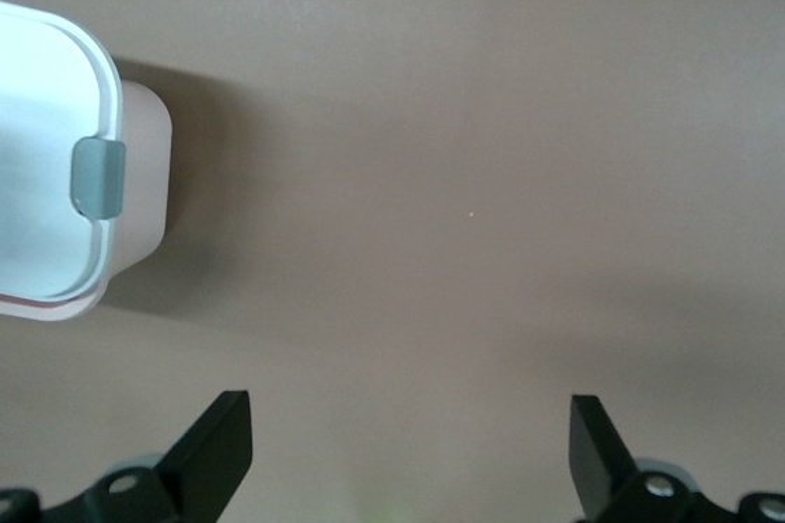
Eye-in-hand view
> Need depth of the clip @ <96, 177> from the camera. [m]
0.43
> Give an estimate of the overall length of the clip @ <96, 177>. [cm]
7
